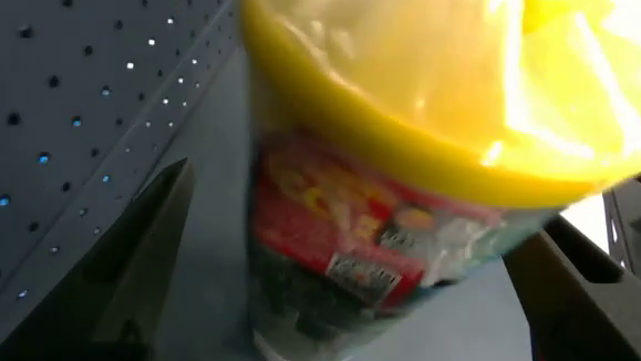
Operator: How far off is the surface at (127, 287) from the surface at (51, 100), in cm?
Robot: Looks like 14.1 centimeters.
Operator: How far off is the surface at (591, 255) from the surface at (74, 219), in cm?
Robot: Looks like 23.3 centimeters.
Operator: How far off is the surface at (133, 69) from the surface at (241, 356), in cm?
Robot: Looks like 18.7 centimeters.
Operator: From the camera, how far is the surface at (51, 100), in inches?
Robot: The surface at (51, 100) sits about 6.6 inches away.
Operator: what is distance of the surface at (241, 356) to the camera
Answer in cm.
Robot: The camera is 20.4 centimeters from the surface at (241, 356).
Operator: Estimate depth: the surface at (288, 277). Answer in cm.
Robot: Close to 9.8 centimeters.
